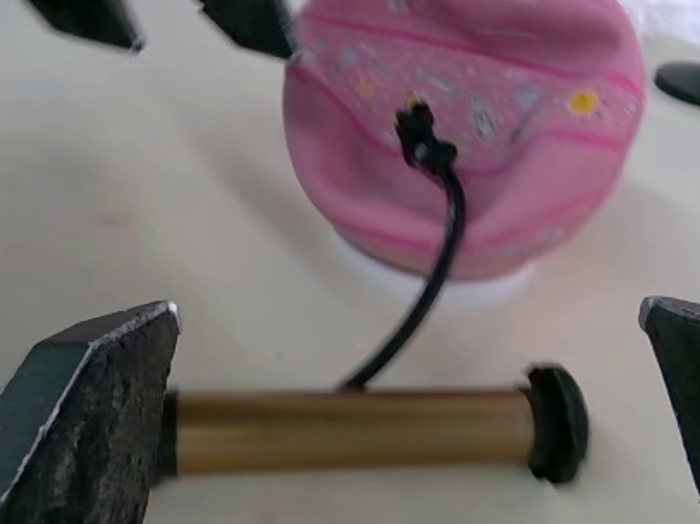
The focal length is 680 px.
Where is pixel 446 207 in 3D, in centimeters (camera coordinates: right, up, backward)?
(4.5, 2.5, -31.4)

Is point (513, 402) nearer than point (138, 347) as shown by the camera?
No

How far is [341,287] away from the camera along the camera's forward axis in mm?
352

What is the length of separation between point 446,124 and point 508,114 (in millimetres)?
32

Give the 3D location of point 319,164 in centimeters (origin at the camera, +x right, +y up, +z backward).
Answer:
(-1.5, 4.7, -32.9)

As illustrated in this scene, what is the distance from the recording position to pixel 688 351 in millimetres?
90

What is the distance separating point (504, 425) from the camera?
9.75 inches

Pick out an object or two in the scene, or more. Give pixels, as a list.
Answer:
- needle [418, 140]

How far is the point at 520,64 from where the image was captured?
0.325m

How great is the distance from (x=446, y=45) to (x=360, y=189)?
3.56 inches

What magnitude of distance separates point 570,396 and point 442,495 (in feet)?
0.201

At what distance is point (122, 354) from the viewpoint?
79mm

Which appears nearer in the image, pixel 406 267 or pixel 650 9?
pixel 406 267

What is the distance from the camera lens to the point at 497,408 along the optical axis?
0.251 m

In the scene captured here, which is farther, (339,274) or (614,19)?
(339,274)

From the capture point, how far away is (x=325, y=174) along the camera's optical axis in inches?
12.82

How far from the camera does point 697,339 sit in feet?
0.287
